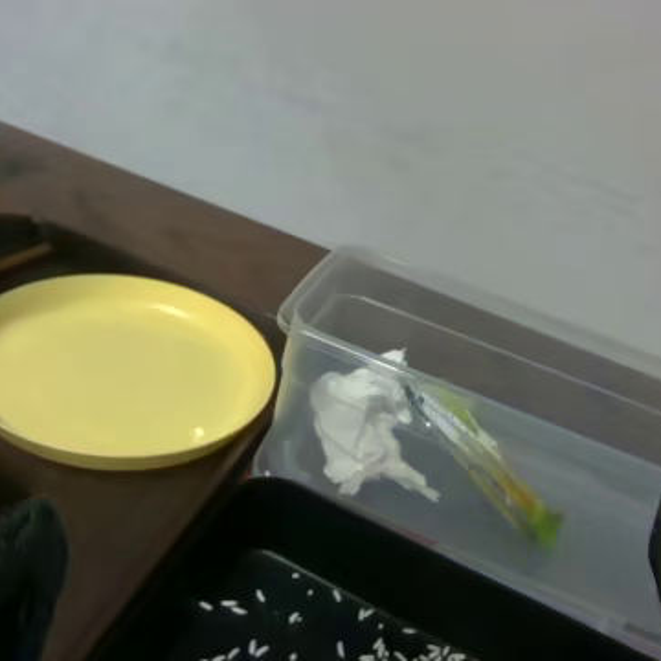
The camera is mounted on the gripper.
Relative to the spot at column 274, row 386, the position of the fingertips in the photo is lower.
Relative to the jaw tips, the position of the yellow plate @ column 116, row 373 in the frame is higher.
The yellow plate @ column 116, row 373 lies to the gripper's left.
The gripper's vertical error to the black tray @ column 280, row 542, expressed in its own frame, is 14.4 cm down.
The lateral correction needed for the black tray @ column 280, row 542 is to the left.
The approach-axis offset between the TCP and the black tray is 14.8 cm.
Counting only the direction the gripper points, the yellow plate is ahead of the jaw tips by 25.1 cm.
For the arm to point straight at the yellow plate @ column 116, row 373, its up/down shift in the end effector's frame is 10.8 cm down.
